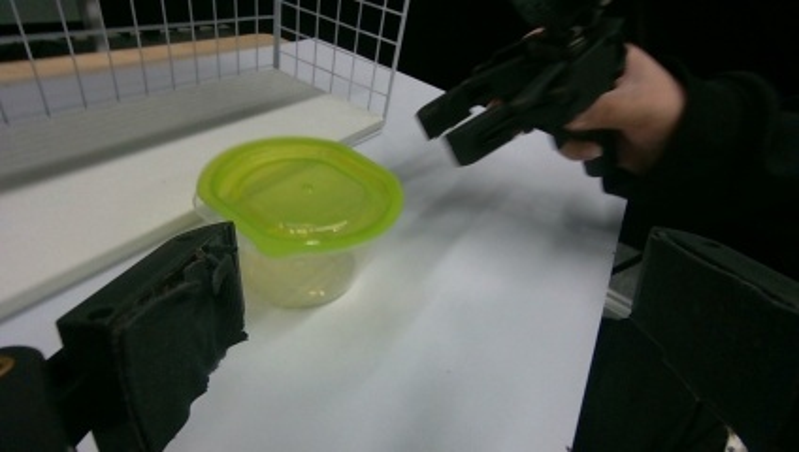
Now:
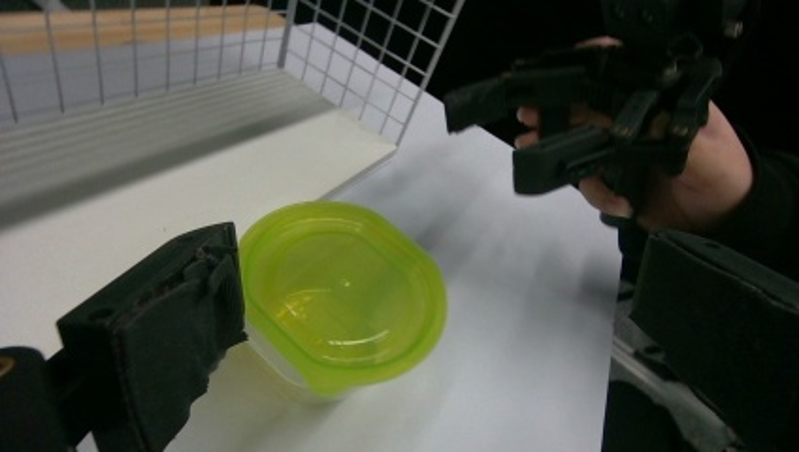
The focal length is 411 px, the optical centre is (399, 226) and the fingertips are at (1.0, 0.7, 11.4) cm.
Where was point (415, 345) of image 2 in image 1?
[370, 226]
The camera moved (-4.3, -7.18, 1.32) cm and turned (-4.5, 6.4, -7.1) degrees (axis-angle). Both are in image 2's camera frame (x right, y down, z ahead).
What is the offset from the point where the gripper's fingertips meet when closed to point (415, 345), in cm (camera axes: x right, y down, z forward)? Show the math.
Match in image 1: (370, 226)
Lens distortion: small
Corrected for the turn = (370, 226) rotated by (4.5, -6.4, 7.1) degrees = (325, 187)
Disparity in y = 187 − 345 = -158 px
Pixels from centre = 187 − 226 = -39 px
Depth = (focal length × move down − pixels from centre × move ahead) / disparity = (411 × (-7.18) − (-39) × 1.32) / (-158) = (-2950.98 − (-51.48)) / (-158) = -2899.5 / (-158) = 18.4 cm
Right of the camera = (x − centre x) × depth / focal length = (415 − 399) × 18.4 / 411 = 0.7 cm
Down from the camera = (y − centre y) × depth / focal length = (345 − 226) × 18.4 / 411 = 5.3 cm
Offset = (right, down, depth) − fingertips = (0.7, 5.3, 18.4) − (1.0, 0.7, 11.4) = (-0.3, 4.6, 7.0) cm
Would closing now pinch that exact spot? no
